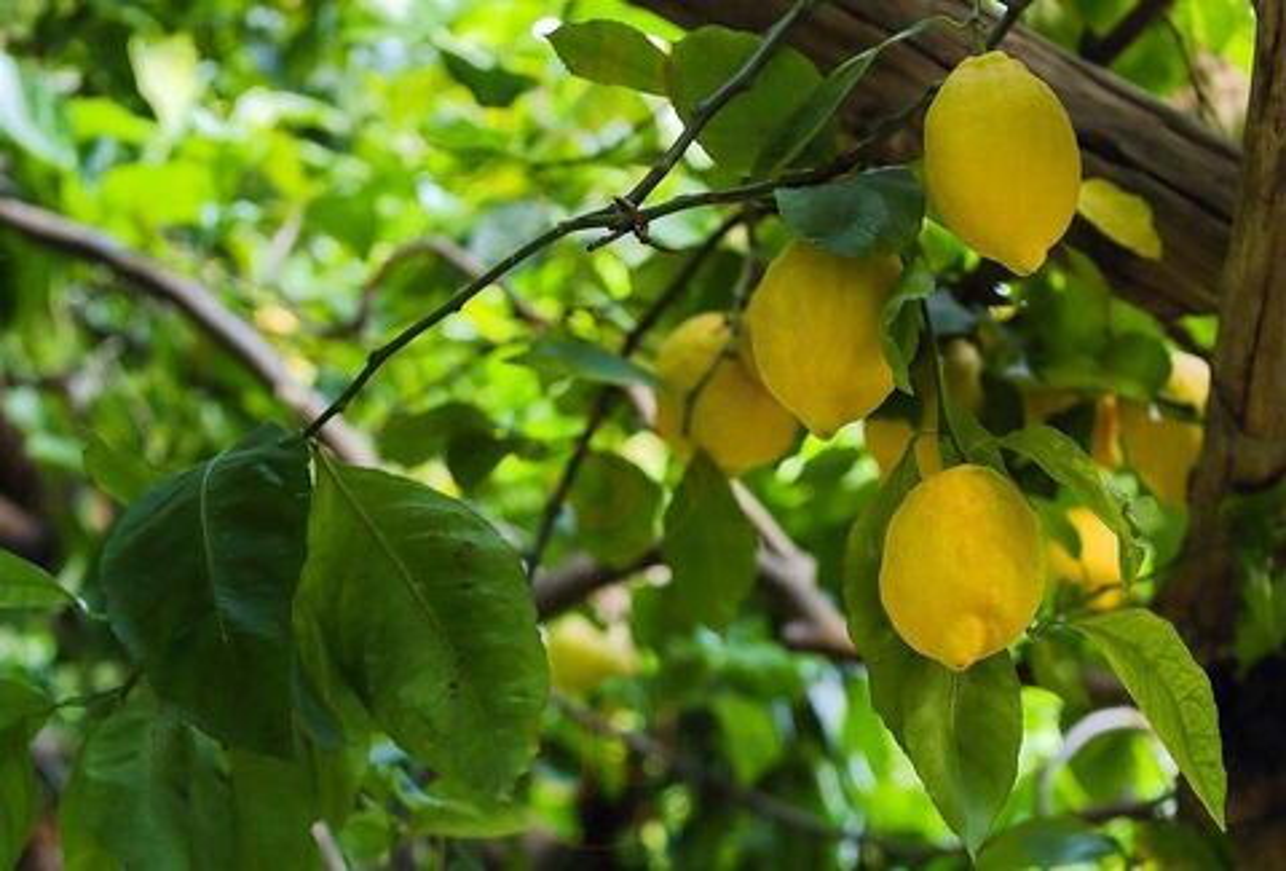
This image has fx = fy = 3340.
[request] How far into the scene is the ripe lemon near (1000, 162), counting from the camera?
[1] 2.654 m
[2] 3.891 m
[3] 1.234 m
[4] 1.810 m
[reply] 3
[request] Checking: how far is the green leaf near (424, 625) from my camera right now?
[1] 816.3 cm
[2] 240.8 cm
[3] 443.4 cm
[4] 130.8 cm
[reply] 4
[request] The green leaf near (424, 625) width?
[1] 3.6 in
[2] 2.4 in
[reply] 1
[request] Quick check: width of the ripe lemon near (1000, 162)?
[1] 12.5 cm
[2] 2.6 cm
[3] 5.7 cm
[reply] 3
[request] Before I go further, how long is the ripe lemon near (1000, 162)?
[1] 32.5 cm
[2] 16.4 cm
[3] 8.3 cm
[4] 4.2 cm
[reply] 3
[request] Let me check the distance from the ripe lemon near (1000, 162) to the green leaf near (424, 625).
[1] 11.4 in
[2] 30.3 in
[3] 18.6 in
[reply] 1
